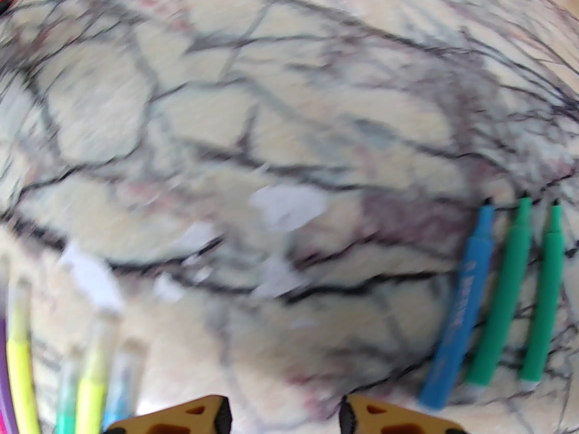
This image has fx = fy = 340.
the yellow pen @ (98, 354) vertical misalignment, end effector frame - down 1.8 inches
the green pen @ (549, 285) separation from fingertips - 6.6 inches
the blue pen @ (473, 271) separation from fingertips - 4.4 inches
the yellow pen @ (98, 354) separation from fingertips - 4.7 inches
